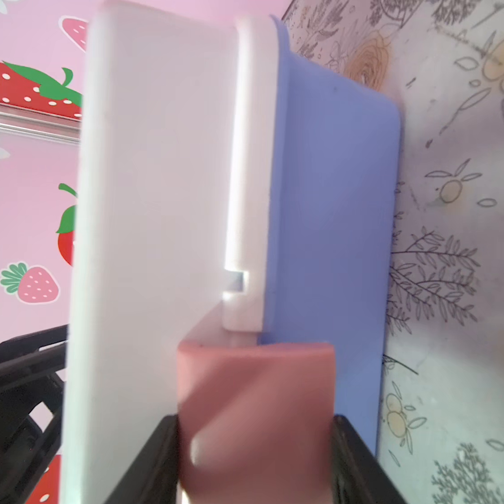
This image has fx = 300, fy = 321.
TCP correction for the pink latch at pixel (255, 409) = Right by 0.1 cm, up by 1.6 cm.
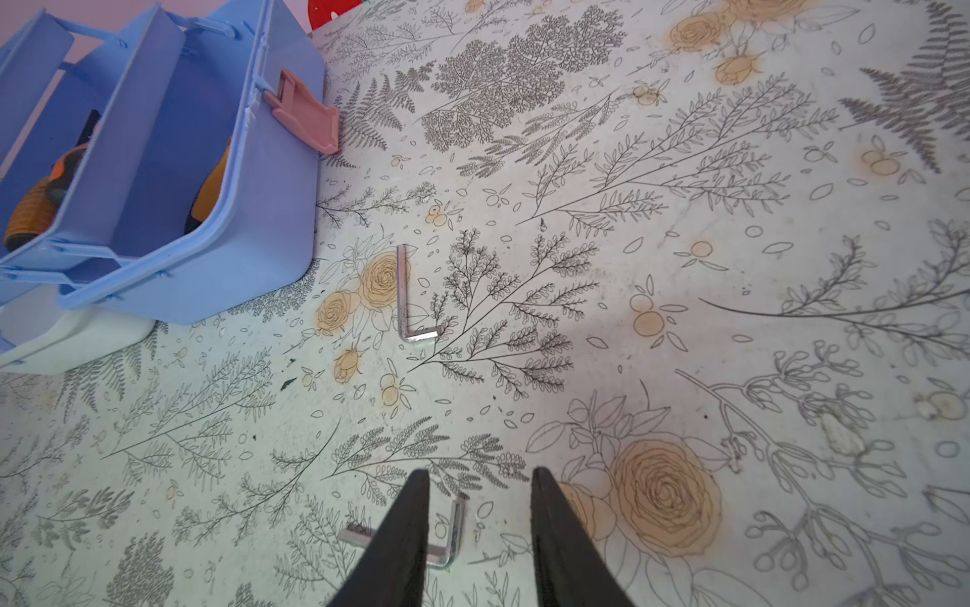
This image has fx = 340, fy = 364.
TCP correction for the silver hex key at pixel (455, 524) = Left by 0.9 cm, down by 7.1 cm.
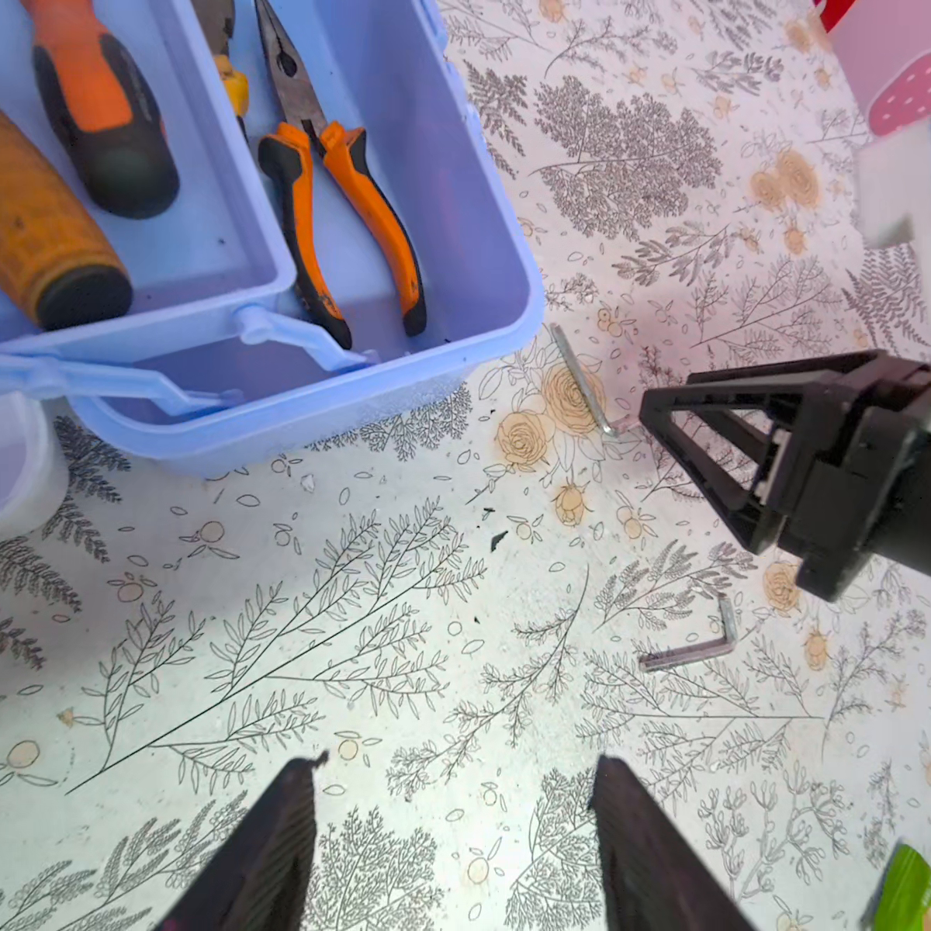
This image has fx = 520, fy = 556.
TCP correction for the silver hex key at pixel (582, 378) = Right by 7.0 cm, up by 1.0 cm.
